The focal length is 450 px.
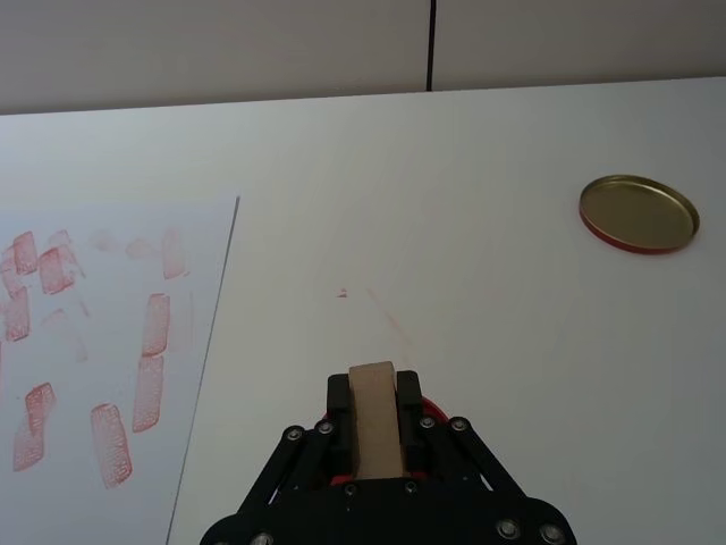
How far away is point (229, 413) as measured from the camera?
21.2 cm

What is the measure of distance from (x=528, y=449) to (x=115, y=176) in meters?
0.323

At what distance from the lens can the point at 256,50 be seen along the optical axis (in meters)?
0.362

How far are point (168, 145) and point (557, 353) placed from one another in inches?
12.27

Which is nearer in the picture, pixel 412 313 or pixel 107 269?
pixel 412 313

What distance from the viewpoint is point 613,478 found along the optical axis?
0.187 m

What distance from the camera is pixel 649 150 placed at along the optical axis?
0.321 meters

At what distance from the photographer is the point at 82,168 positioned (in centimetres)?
33.4

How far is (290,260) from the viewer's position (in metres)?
0.272

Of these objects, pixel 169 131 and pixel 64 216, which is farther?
pixel 169 131

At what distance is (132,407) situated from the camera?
216 millimetres

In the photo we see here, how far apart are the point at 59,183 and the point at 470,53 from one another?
335 millimetres

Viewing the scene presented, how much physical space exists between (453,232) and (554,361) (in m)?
0.099

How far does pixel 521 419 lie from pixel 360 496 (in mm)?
115

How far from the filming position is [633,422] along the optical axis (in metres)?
0.201

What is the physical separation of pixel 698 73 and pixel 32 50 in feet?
1.821

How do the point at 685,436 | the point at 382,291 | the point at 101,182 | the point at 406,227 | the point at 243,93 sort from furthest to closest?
the point at 243,93
the point at 101,182
the point at 406,227
the point at 382,291
the point at 685,436

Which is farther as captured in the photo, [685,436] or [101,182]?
[101,182]

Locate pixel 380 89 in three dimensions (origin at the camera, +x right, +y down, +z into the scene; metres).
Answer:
(0.017, -0.160, 0.389)

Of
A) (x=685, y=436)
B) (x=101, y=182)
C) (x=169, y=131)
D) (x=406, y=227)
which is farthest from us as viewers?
(x=169, y=131)

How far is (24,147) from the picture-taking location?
1.164 feet

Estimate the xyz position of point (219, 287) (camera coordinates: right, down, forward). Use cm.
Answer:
(-8.3, 0.9, 26.1)

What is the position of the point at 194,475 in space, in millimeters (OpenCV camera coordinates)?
(-73, 89, 195)
